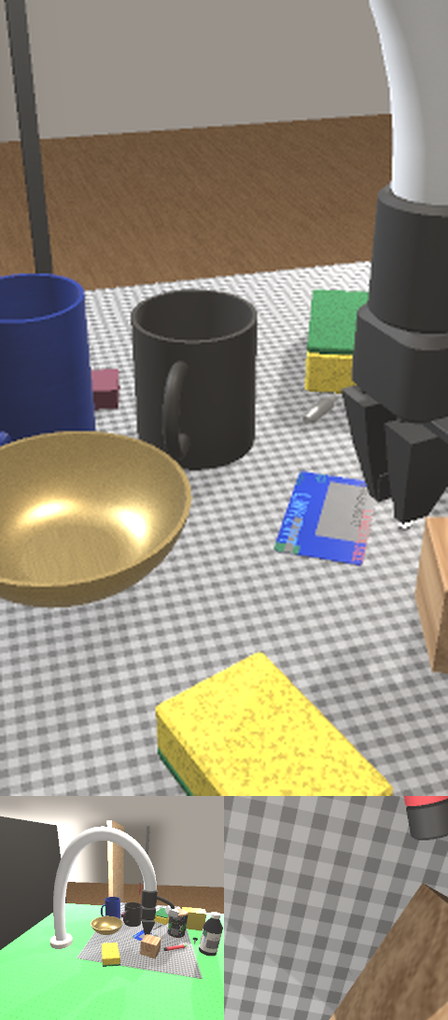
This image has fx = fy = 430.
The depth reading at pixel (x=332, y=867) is 5.3 inches.
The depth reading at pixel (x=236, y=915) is 5.3 inches.
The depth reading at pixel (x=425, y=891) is 5.3 inches.
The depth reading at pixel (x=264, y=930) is 5.4 inches.
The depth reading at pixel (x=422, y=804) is 4.7 inches.
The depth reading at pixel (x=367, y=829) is 5.2 inches.
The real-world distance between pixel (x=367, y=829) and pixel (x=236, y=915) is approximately 1.9 inches.
